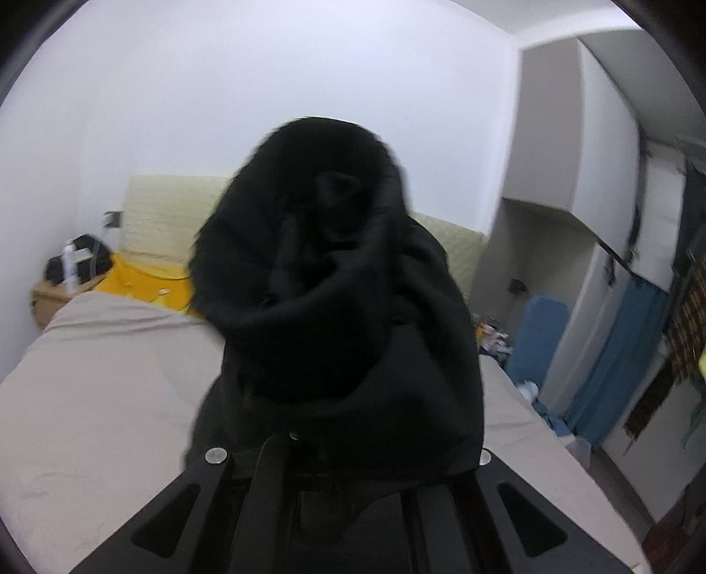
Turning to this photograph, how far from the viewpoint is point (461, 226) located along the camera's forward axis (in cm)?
117.6

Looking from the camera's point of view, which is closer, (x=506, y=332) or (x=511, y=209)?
(x=511, y=209)

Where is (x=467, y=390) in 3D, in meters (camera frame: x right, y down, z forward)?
(0.034, 0.024, 0.072)

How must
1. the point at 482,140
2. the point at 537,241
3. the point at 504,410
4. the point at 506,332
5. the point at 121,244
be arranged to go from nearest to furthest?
the point at 504,410
the point at 121,244
the point at 482,140
the point at 537,241
the point at 506,332

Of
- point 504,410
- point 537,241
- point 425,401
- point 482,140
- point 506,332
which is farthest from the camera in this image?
point 506,332

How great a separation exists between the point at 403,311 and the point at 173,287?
1.055 m

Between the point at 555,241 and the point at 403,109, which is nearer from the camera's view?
the point at 403,109

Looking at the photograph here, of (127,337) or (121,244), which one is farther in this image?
(121,244)

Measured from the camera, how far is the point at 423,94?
953 mm

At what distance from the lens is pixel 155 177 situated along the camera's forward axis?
0.831 m

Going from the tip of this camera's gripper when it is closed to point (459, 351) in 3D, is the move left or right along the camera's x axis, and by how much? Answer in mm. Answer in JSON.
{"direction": "right", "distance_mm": 32}

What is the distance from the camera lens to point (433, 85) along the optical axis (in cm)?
93.3

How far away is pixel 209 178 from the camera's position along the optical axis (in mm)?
897

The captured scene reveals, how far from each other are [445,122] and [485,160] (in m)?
0.296

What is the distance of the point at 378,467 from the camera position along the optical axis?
0.228 ft

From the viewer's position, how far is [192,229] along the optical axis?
3.115ft

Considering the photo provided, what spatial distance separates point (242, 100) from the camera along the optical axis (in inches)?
33.24

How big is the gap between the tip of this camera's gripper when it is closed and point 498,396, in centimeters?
89.5

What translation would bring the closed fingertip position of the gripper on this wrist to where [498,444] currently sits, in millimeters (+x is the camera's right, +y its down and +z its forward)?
(410, 345, 466)

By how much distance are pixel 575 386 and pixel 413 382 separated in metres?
2.052

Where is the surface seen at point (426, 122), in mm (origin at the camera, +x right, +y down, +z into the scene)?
(358, -859, 1018)

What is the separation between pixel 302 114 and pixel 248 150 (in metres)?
0.274

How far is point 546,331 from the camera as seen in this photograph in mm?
975

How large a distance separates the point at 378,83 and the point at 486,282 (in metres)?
1.143

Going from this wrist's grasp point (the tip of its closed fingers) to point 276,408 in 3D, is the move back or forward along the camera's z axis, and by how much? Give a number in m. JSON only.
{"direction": "back", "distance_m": 0.056}

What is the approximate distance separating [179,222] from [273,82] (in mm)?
728

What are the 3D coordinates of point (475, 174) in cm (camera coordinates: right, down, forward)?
(63.8, -67.5, 115.9)
